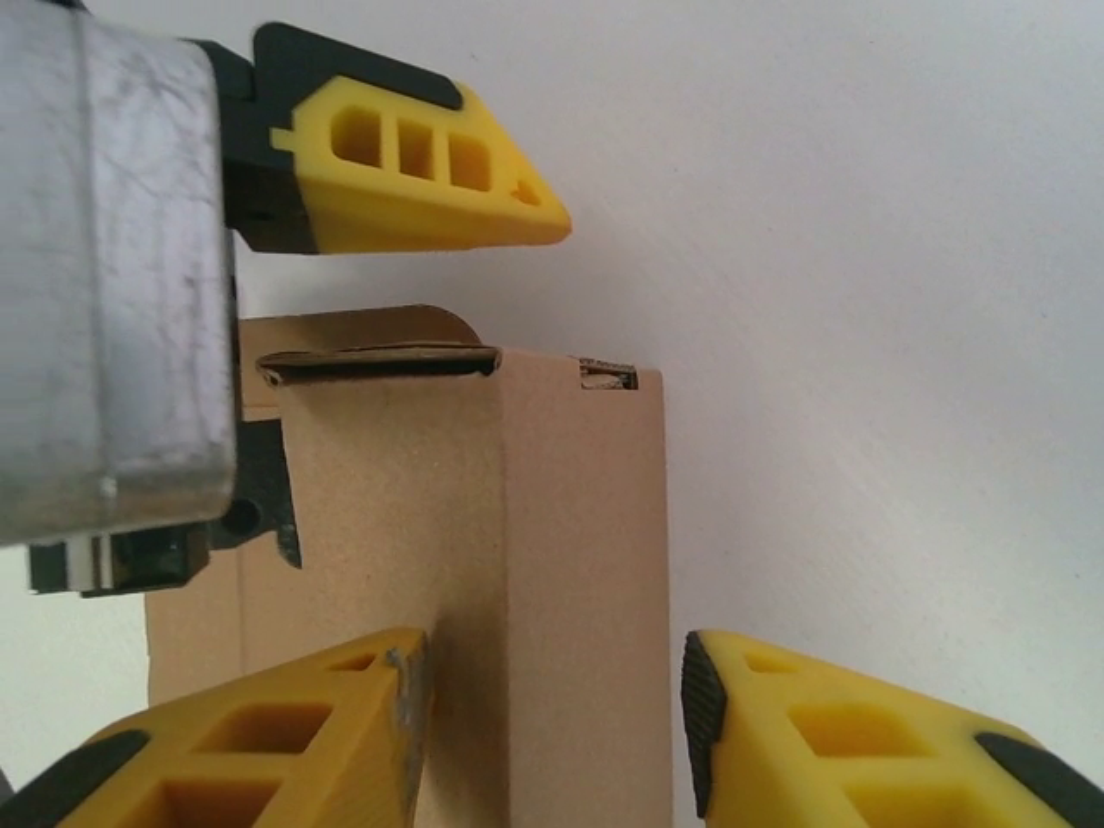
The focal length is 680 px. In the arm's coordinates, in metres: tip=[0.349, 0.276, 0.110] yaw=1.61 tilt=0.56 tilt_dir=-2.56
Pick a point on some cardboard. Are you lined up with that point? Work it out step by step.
Cardboard: at (476, 544)
Spot straight below the gripper: (668, 550)
Gap right in the image ~ -0.013 m
Gap up in the image ~ 0.017 m
Image right, in the arm's axes = (cos(yaw), sin(yaw)) = (cos(1.61), sin(1.61)) = (-0.039, 0.999)
Image up, in the arm's axes = (-sin(yaw), cos(yaw)) = (-0.999, -0.039)
Move = gap right * image right + gap up * image up = -0.013 * (-0.039, 0.999) + 0.017 * (-0.999, -0.039) = (-0.016, -0.014) m
New position = tip + move = (0.349, 0.276) + (-0.016, -0.014) = (0.333, 0.262) m
Length of the move = sqrt((-0.016)**2 + (-0.014)**2) = 0.021 m
Lined up (within 0.02 m)? 0.021 >= 0.02, so no
